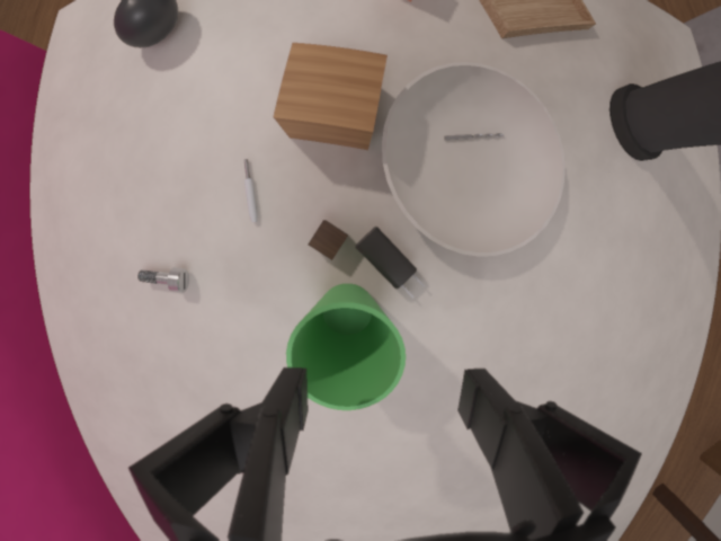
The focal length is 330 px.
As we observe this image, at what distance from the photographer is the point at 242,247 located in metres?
0.272

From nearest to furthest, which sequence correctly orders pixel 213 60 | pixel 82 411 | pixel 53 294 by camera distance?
pixel 213 60
pixel 53 294
pixel 82 411

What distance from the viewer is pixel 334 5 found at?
0.237 m

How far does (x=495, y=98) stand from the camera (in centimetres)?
24.2

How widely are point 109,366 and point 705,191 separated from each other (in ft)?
2.678

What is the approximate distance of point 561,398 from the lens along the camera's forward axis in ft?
1.011

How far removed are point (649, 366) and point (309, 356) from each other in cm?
44.5

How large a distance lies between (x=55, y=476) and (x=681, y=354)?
40.04 inches

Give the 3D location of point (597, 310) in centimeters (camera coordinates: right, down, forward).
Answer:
(25.9, 4.4, 29.2)

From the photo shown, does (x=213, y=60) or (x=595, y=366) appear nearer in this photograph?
(x=213, y=60)

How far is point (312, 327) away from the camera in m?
0.238

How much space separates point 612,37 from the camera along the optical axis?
241 millimetres

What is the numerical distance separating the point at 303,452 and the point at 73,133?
0.436m

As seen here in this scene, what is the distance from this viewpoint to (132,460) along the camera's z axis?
1.016 feet

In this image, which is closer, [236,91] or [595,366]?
[236,91]

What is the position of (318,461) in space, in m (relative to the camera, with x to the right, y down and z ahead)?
(-0.045, 0.205, 0.310)

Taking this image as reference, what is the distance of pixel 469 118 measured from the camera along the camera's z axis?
0.837ft
